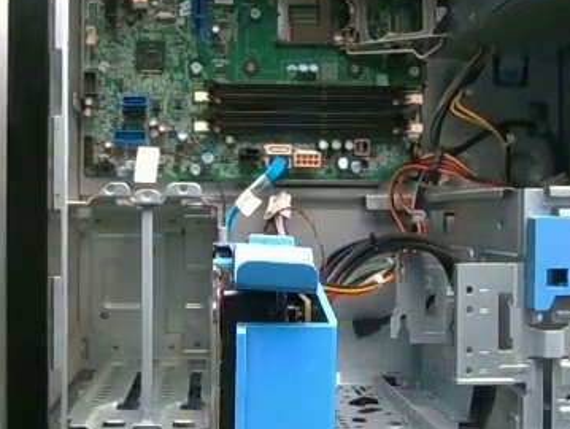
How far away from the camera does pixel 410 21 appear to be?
0.460 meters

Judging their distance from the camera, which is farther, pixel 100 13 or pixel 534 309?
pixel 100 13

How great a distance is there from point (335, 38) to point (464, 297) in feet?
0.730

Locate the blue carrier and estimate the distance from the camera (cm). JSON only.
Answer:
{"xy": [285, 359], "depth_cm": 12.1}

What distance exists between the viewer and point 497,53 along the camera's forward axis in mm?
473

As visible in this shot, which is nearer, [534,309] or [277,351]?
[277,351]

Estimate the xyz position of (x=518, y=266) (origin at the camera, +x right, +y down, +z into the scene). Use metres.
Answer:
(0.115, 0.026, 0.322)

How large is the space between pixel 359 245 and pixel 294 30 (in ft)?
0.525

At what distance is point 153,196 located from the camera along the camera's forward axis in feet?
0.994

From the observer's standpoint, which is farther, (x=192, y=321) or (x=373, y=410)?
(x=192, y=321)

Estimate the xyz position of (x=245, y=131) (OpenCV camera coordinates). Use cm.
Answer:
(-2.9, -5.9, 44.5)

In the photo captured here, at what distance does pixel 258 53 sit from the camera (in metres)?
0.451

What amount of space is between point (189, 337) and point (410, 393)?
0.162 m

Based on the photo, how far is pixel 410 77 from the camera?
465 millimetres

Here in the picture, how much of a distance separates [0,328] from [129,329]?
0.317ft

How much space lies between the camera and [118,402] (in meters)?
0.344

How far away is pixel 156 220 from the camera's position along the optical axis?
460 millimetres

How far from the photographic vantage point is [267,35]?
1.483 ft
